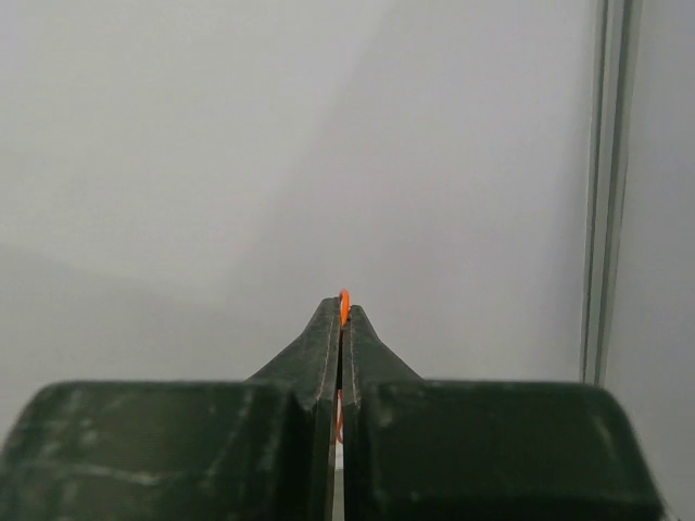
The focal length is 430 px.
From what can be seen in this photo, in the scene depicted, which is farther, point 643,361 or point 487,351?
point 487,351

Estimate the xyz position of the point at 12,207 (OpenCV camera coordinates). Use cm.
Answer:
(-42.1, -6.5, 52.5)

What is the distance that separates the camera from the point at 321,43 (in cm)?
46.8

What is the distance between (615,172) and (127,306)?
2.230ft

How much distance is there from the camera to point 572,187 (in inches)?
22.42

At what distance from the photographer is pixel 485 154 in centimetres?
53.8

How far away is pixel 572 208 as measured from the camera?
58.6 cm

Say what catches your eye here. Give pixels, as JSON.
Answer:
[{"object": "orange cable", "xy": [344, 299]}]

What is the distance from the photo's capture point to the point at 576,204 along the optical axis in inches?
22.95

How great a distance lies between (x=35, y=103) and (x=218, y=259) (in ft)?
0.891

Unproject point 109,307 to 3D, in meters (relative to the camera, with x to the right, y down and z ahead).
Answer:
(-0.344, 0.068, 0.604)

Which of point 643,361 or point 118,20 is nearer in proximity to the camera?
point 118,20

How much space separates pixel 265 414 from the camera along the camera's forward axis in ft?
0.118

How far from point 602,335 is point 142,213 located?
701 millimetres

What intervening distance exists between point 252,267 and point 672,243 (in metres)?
0.510

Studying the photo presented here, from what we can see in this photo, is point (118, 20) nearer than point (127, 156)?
Yes

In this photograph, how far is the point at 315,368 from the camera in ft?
0.284

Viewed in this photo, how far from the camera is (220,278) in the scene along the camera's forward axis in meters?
0.596
